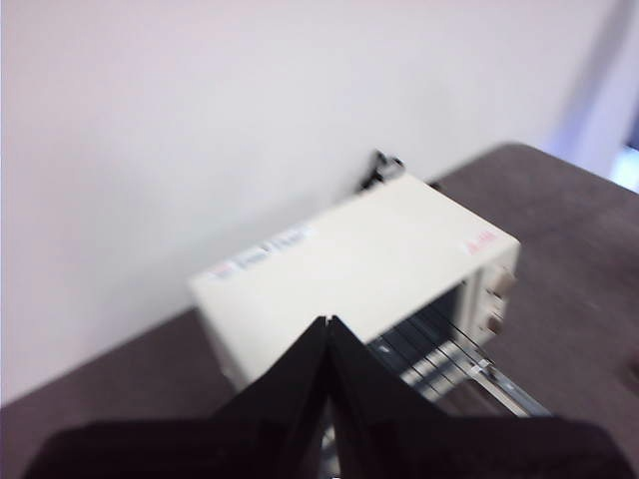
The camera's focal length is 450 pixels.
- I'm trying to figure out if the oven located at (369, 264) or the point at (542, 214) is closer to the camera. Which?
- Pretty sure it's the oven located at (369, 264).
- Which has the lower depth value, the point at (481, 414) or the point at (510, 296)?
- The closer one is the point at (481, 414).
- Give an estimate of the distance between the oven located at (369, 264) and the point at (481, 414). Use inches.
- About 10.5 inches, straight-line.
